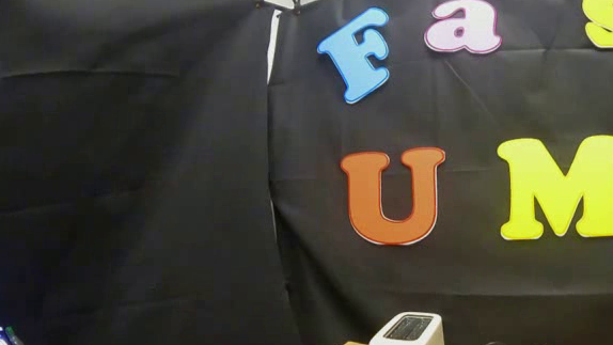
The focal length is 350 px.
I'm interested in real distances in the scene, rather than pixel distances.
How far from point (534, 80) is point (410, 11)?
1.455 feet

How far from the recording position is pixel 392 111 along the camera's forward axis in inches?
35.74

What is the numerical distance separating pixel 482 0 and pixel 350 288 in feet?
3.389

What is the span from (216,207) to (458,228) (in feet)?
2.187

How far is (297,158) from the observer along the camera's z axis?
108.7 centimetres

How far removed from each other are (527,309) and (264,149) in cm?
93.0

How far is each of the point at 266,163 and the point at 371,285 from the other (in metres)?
0.527

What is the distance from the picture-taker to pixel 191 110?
94.9 centimetres

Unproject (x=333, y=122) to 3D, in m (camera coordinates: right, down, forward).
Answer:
(0.075, -0.168, 1.017)

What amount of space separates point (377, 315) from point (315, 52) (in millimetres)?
950

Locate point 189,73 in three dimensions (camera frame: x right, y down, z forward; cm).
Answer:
(-37.6, -32.8, 94.8)

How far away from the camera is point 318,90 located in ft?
3.470

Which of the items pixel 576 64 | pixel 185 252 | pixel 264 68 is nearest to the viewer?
pixel 576 64

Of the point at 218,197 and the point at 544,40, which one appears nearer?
the point at 544,40

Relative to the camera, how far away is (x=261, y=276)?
0.993 meters

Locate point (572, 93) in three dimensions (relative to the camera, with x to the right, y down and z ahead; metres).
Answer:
(0.614, -0.248, 0.624)

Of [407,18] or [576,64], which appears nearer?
[576,64]

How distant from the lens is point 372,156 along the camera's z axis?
3.058ft

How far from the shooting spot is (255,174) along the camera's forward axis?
105.5cm

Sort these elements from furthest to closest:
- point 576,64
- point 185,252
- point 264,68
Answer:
point 264,68 > point 185,252 > point 576,64

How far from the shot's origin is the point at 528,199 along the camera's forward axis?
2.237ft

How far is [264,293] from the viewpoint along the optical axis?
0.982 meters

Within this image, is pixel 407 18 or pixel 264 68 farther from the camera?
pixel 264 68
